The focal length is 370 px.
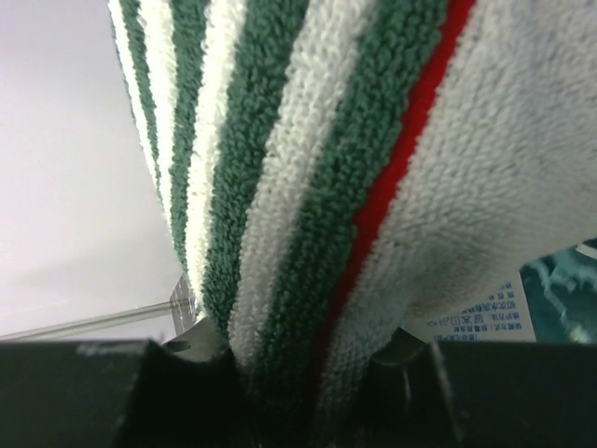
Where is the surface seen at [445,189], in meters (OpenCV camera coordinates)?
(0.028, -0.008, 0.071)

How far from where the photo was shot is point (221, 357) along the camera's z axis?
0.06 meters

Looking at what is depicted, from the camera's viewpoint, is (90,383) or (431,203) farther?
(431,203)

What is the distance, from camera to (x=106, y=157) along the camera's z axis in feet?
1.30

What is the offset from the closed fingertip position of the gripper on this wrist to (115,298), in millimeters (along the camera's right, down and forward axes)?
(-460, 154, 747)

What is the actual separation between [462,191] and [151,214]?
548 mm

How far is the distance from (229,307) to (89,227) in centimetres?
52.4

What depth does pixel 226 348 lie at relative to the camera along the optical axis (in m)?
0.07

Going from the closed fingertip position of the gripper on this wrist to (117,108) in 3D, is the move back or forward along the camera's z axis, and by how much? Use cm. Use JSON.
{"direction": "forward", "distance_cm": 18.8}

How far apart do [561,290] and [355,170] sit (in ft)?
0.50

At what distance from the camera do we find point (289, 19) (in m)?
0.07

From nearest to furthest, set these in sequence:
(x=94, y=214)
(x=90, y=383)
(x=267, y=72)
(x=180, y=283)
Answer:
(x=90, y=383) → (x=267, y=72) → (x=94, y=214) → (x=180, y=283)

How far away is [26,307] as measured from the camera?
2.468 feet

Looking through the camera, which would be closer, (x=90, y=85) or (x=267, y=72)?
(x=267, y=72)

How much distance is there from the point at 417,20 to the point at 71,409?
0.246 feet

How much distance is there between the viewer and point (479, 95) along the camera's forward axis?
0.07 metres

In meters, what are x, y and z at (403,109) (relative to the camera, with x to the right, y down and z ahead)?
(0.019, -0.023, 0.070)

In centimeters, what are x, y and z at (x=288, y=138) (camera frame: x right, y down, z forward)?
(-0.3, -1.8, 7.2)

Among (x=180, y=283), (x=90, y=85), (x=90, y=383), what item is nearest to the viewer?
(x=90, y=383)

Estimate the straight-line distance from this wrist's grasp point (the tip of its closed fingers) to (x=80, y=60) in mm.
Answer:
261

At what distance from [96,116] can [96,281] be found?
51.6 centimetres

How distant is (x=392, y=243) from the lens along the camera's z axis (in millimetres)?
74

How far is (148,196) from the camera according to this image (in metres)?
0.50

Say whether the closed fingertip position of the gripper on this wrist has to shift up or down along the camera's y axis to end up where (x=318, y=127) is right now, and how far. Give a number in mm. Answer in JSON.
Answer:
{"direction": "up", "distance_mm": 39}

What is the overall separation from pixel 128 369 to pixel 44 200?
494 millimetres

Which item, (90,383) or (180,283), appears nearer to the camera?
(90,383)

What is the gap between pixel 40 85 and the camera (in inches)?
11.34
